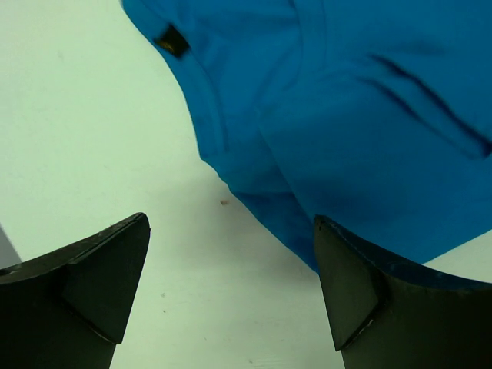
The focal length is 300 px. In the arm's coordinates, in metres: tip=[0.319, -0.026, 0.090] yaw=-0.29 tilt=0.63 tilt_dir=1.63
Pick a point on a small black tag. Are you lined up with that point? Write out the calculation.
Small black tag: pixel (171, 41)
Going straight down, the gripper lands at: (257, 182)
Offset right in the picture ≈ -0.050 m
Offset up in the picture ≈ 0.091 m
Picture right, in the arm's axes = (cos(yaw), sin(yaw)) = (cos(-0.29), sin(-0.29)) = (0.958, -0.286)
Picture up, in the arm's axes = (-sin(yaw), cos(yaw)) = (0.286, 0.958)
Move = offset right × picture right + offset up × picture up = -0.050 × (0.958, -0.286) + 0.091 × (0.286, 0.958) = (-0.022, 0.101) m
Goal = tip + move = (0.319, -0.026) + (-0.022, 0.101) = (0.297, 0.075) m
Length of the move = √((-0.022)² + 0.101²) = 0.103 m
Lined up (within 0.02 m)? 0.103 ≥ 0.02, so no
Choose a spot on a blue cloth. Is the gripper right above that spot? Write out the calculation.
Blue cloth: pixel (342, 111)
Going straight down, the gripper lands at: (257, 182)
Offset right in the picture ≈ 0.053 m
Offset up in the picture ≈ 0.050 m
Picture right, in the arm's axes = (cos(yaw), sin(yaw)) = (cos(-0.29), sin(-0.29)) = (0.958, -0.286)
Picture up, in the arm's axes = (-sin(yaw), cos(yaw)) = (0.286, 0.958)
Move = offset right × picture right + offset up × picture up = 0.053 × (0.958, -0.286) + 0.050 × (0.286, 0.958) = (0.065, 0.033) m
Goal = tip + move = (0.319, -0.026) + (0.065, 0.033) = (0.384, 0.007) m
Length of the move = √(0.065² + 0.033²) = 0.073 m
Lined up (within 0.02 m)? 0.073 ≥ 0.02, so no
